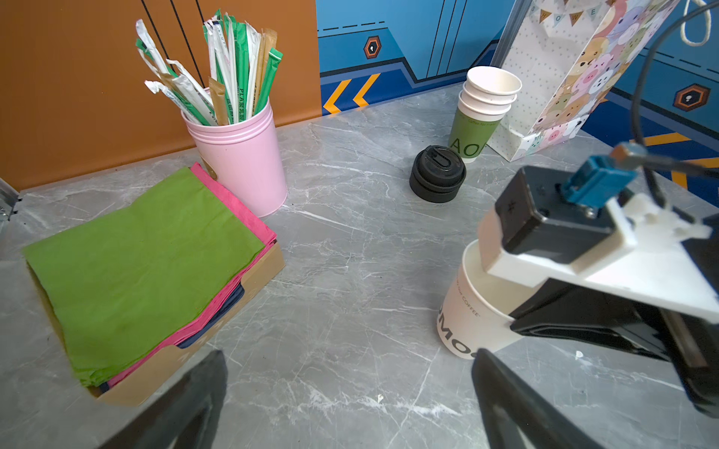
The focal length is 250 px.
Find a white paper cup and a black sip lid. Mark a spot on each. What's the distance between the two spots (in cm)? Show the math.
White paper cup: pixel (493, 85), depth: about 43.9 cm
Black sip lid: pixel (438, 175), depth: about 41.4 cm
Difference across the image: about 18.4 cm
Depth difference = 43.9 - 41.4 = 2.5 cm
Total distance = sqrt(difference across the image^2 + depth difference^2) = sqrt(18.4^2 + 2.5^2) = 18.6 cm
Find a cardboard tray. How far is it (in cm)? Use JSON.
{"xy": [138, 385], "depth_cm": 24.7}
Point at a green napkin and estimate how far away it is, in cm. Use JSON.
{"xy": [133, 272], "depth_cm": 29.9}
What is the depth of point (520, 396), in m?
0.070
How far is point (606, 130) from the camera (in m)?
0.625
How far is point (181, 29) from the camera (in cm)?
41.6
